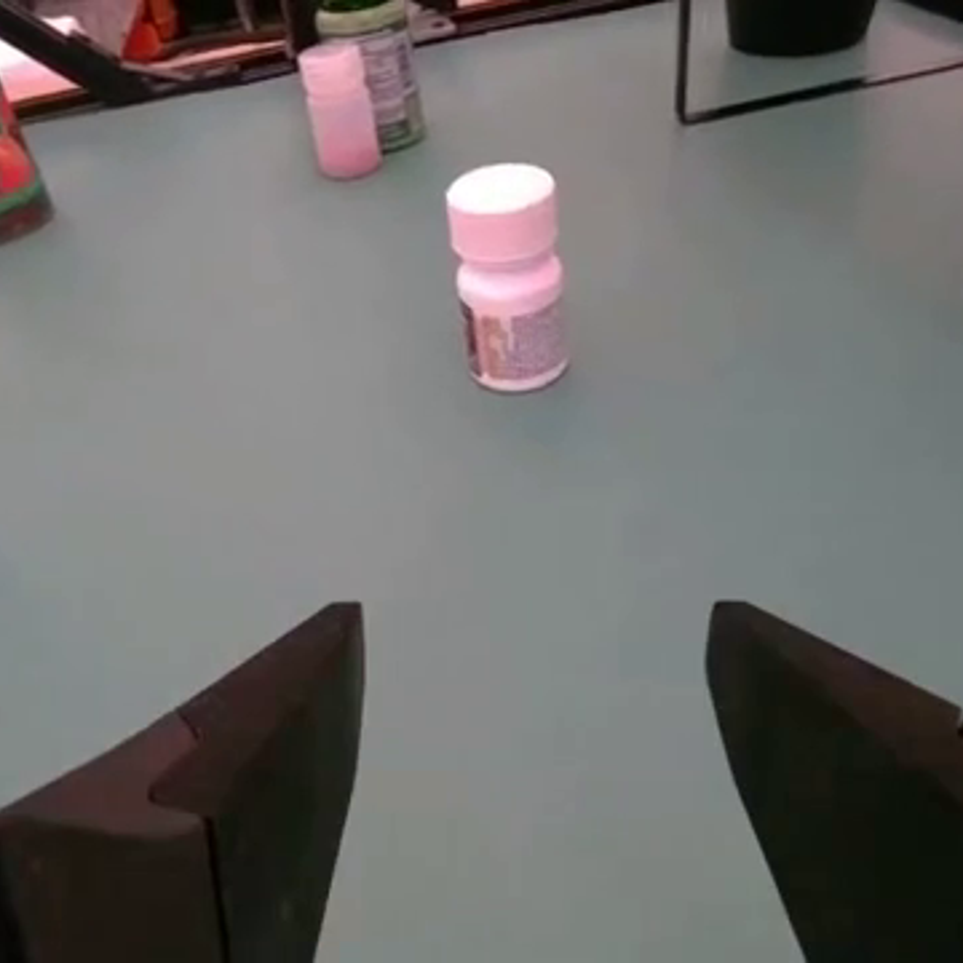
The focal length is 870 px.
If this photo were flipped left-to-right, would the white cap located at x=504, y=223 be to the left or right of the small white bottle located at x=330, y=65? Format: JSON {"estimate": "left"}
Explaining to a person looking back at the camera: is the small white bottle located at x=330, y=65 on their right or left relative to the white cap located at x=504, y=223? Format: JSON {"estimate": "right"}
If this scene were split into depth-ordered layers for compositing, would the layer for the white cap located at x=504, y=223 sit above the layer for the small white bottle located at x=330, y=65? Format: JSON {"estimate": "yes"}
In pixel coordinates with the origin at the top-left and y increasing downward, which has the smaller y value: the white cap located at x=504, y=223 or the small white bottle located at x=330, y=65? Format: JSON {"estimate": "the small white bottle"}
